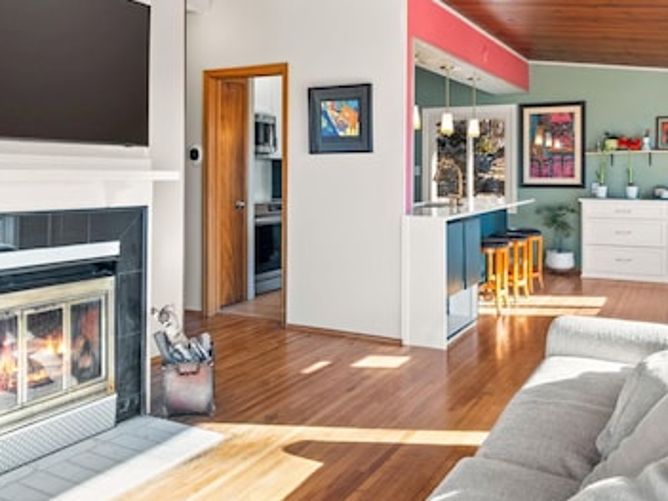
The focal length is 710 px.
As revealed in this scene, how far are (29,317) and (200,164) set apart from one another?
3.04 meters

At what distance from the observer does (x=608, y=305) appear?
617 cm

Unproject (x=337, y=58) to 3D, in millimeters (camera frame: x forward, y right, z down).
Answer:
(5008, 29, -1389)

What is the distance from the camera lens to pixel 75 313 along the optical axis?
3.16 m

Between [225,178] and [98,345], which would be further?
[225,178]

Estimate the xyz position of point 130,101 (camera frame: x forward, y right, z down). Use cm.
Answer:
(329, -94, -69)

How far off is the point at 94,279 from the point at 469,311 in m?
3.19

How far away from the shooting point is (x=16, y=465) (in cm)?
291

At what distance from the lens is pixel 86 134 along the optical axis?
10.2ft

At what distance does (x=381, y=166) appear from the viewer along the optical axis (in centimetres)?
493

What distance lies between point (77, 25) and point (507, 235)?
4.40 metres

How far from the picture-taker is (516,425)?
6.45ft

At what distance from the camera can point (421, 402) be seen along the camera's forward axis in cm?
366

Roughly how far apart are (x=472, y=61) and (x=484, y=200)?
50.6 inches

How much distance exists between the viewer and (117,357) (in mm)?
3361

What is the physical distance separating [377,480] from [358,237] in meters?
2.48

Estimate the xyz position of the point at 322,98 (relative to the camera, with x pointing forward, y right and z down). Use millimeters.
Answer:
(5063, -80, -1107)

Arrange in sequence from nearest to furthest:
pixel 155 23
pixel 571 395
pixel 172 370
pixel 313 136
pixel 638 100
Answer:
pixel 571 395
pixel 172 370
pixel 155 23
pixel 313 136
pixel 638 100

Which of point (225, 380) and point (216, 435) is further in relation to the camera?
point (225, 380)

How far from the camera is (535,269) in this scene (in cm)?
718

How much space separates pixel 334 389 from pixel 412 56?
2376 millimetres

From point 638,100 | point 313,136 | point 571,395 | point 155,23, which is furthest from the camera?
point 638,100

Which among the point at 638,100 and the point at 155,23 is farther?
the point at 638,100
